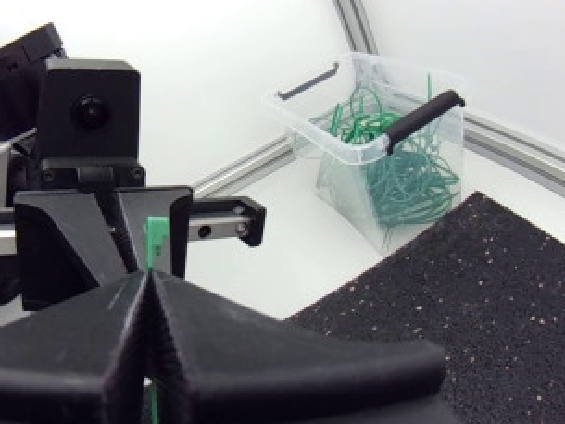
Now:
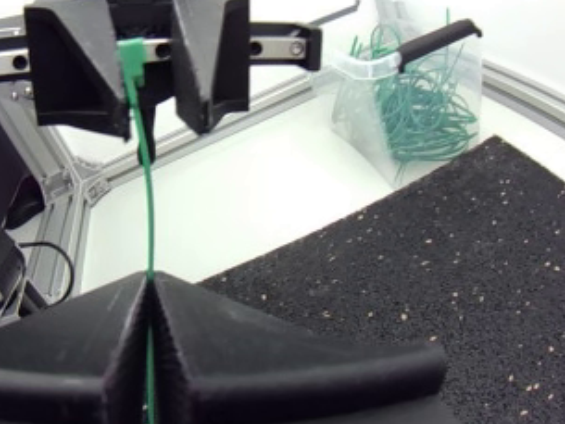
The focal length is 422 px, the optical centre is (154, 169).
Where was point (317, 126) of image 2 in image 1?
[301, 190]
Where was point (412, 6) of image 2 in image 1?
[391, 70]
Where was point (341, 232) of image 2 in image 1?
[335, 305]
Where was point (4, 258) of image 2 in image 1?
hidden
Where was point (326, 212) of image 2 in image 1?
[318, 283]
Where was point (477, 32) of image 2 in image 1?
[460, 102]
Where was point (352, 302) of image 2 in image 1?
hidden
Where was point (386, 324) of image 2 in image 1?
hidden
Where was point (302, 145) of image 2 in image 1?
[288, 212]
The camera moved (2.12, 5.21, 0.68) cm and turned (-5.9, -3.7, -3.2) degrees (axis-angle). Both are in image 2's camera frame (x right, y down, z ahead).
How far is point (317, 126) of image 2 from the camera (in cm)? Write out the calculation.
Same point in image 1: (301, 190)
Lens distortion: too large to triangulate
Depth ~ 65.3 cm
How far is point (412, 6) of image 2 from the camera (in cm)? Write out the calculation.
Same point in image 1: (391, 70)
Lens distortion: too large to triangulate
Depth ~ 46.4 cm
